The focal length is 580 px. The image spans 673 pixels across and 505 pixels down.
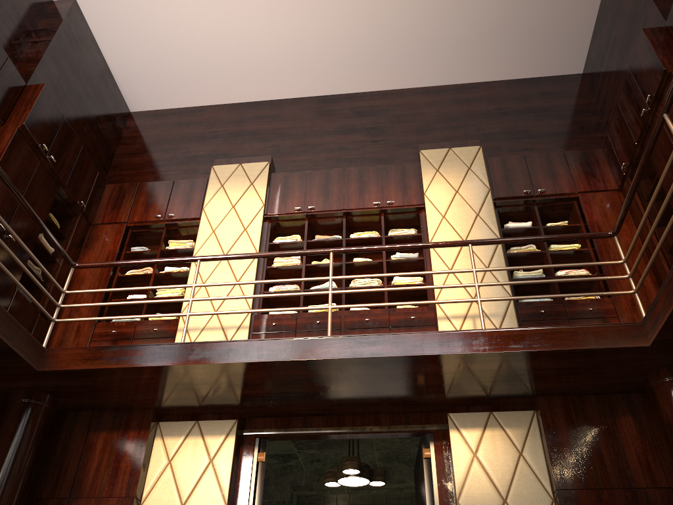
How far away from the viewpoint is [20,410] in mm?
3922

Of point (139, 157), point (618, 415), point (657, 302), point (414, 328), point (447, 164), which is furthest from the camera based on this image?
point (139, 157)

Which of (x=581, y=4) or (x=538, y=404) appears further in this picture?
(x=581, y=4)

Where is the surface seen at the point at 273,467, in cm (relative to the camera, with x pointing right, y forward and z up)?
(-59, 552, -204)

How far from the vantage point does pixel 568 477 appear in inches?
143

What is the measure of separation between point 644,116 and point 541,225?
3.85 ft

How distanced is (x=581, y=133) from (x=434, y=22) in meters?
1.96

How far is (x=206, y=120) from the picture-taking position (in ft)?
23.0

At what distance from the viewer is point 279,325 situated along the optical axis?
473 centimetres

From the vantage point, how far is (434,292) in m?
4.73

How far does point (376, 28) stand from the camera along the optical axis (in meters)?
6.34

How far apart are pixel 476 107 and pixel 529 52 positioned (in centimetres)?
84

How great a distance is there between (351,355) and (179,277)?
93.3 inches

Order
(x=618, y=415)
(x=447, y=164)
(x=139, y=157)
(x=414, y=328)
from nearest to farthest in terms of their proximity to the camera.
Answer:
1. (x=618, y=415)
2. (x=414, y=328)
3. (x=447, y=164)
4. (x=139, y=157)

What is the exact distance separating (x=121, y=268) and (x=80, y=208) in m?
0.71

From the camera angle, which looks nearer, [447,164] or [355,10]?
[447,164]

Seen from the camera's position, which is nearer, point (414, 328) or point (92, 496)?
point (92, 496)

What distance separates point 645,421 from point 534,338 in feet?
3.35

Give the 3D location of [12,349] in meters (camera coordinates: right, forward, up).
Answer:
(-1.97, 3.55, -0.59)

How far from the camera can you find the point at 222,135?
6.79 m

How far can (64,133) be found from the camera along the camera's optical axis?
17.3 feet

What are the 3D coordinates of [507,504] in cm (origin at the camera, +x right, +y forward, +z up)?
(107, 366, -158)

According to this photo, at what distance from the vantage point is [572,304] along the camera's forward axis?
14.9 ft
